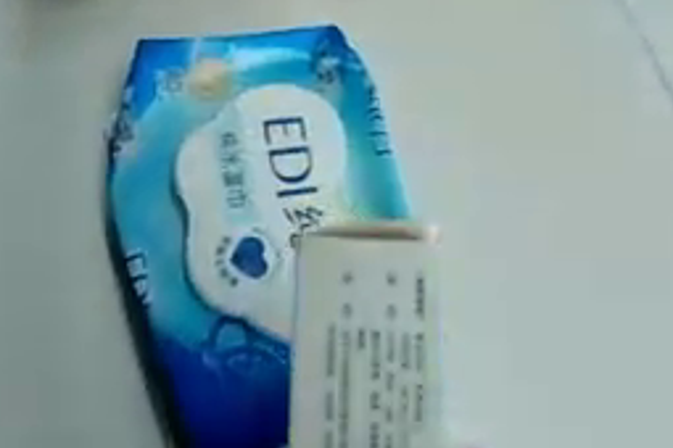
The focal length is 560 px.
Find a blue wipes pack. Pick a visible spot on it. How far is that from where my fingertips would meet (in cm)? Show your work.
Where the fingertips would meet: at (408, 445), depth ≈ 12.8 cm
Blue wipes pack: at (246, 140), depth ≈ 22.0 cm
Forward = object depth - fingertip depth = 22.0 - 12.8 = 9.2 cm
Right of the fingertips ≈ -5.8 cm
Down from the fingertips ≈ -8.7 cm
Straight-line distance = √(forward² + right² + down²) = √(9.2² + (-5.8)² + (-8.7)²) = 13.9 cm
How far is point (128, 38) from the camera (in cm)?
26.6
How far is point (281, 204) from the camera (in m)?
0.215
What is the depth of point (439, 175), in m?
0.279
